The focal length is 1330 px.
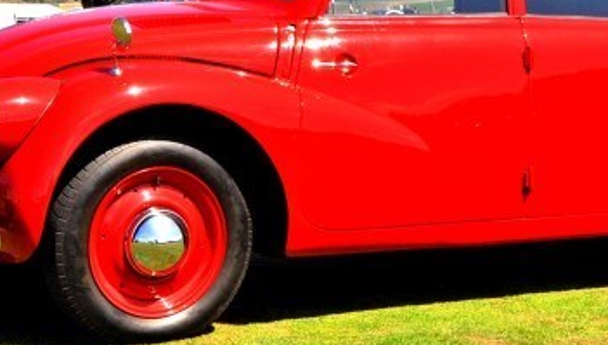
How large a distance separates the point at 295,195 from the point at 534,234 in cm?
110

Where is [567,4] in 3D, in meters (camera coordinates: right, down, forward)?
(1.11, -0.71, 5.58)

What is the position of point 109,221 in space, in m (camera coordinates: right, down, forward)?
(-0.69, 0.17, 4.81)

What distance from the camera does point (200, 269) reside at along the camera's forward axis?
498 centimetres

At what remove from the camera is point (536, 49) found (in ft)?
17.8

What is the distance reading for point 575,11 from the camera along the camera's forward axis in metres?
5.59

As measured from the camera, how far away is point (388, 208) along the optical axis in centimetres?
520

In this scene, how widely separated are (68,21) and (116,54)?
433mm

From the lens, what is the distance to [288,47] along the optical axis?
5.06m

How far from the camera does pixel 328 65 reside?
16.7ft

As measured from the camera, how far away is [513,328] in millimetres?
5061

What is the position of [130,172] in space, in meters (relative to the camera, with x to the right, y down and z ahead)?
(-0.62, 0.00, 4.78)

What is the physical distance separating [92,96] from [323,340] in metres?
1.22

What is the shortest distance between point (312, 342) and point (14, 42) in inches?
62.4

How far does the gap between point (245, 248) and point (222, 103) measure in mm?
555

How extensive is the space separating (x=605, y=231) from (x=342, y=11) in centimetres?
149

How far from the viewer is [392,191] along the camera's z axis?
5.19 metres

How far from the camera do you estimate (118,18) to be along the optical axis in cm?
489
